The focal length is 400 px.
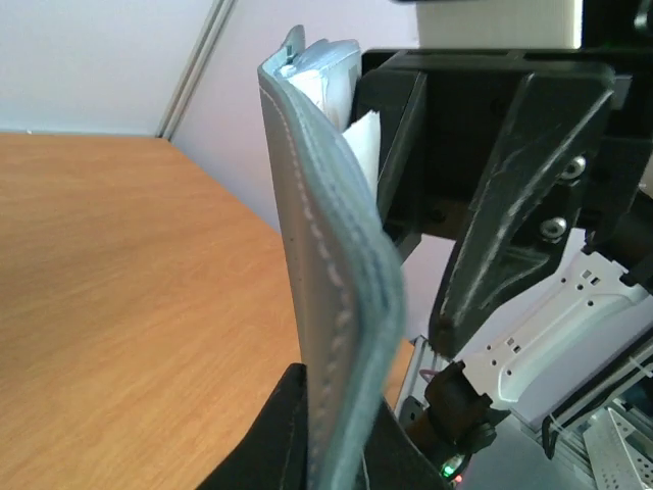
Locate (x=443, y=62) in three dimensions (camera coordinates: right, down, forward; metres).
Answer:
(0.040, -0.059, 0.132)

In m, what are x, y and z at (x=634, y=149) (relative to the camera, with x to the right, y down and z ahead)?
(0.099, -0.030, 0.126)

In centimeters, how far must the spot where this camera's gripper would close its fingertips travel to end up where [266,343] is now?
47.0

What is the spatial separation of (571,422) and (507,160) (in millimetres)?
832

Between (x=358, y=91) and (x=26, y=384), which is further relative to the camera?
(x=26, y=384)

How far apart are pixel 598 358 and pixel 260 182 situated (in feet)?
2.373

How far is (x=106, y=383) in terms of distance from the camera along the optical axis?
1.237 ft

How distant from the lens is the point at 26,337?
1.208ft

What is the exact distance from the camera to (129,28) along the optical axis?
68.5cm

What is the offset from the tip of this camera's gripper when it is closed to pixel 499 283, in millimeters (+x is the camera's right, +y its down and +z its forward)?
(47, -23, 13)

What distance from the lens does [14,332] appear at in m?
0.367

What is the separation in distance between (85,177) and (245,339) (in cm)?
36.1

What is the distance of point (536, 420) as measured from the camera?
0.760 m

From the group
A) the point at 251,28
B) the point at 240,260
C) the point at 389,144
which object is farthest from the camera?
the point at 251,28

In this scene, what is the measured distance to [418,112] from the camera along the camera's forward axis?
12.7 centimetres

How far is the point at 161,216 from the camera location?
646mm

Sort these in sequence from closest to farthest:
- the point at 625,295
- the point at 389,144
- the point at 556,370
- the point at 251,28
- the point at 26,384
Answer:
the point at 389,144
the point at 26,384
the point at 625,295
the point at 556,370
the point at 251,28

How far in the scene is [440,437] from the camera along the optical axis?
47.8cm

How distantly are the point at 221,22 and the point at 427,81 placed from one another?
829 mm

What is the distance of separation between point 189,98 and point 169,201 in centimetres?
31.0

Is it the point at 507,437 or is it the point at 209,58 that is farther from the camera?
the point at 209,58

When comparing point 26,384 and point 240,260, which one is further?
point 240,260

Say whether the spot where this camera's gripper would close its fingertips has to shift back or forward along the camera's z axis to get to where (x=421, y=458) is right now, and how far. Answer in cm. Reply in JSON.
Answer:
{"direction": "back", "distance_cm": 3.9}

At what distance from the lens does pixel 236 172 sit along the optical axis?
34.40 inches

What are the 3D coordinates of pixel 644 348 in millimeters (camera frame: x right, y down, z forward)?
(534, 177, 659)

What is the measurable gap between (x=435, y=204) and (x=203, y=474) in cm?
33.9

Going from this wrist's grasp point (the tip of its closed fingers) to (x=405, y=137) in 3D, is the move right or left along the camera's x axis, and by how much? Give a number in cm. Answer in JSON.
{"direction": "right", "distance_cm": 2.4}
